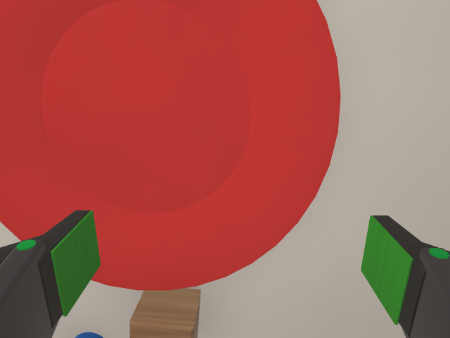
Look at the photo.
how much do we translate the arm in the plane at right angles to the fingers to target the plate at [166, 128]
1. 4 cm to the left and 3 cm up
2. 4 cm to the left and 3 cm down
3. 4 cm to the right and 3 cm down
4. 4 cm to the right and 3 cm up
1
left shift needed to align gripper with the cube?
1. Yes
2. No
1
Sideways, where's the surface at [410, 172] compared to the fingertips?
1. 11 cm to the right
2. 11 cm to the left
1
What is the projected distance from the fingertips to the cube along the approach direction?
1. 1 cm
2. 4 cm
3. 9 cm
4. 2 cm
2
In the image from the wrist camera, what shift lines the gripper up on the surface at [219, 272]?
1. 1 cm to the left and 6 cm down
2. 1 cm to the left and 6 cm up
1
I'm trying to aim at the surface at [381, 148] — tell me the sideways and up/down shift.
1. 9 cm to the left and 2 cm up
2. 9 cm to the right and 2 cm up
2
